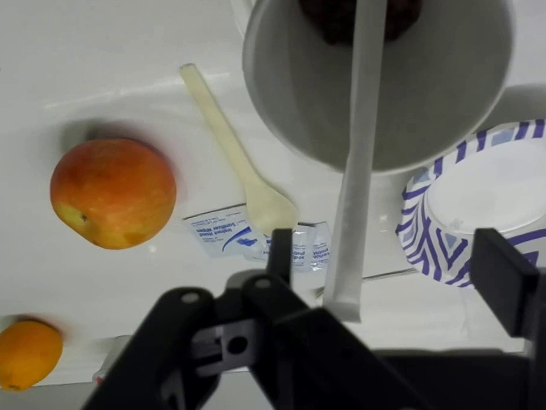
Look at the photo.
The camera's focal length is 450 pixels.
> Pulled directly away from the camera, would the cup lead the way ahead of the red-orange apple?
No.
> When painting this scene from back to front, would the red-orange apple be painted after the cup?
No.
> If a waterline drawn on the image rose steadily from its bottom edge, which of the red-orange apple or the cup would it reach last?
The cup.
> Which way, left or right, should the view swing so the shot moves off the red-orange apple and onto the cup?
Right.
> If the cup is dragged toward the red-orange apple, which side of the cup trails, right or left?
Right.
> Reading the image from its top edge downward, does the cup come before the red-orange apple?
Yes.
